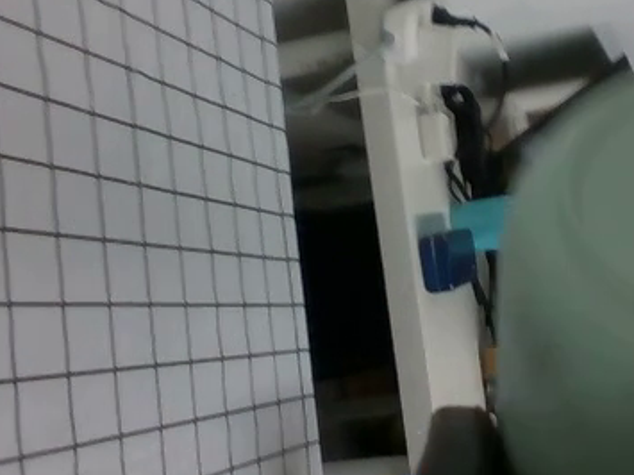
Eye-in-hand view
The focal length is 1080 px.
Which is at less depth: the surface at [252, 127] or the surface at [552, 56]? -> the surface at [252, 127]
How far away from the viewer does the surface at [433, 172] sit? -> approximately 45.5 in
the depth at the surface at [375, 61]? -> approximately 41.8 in
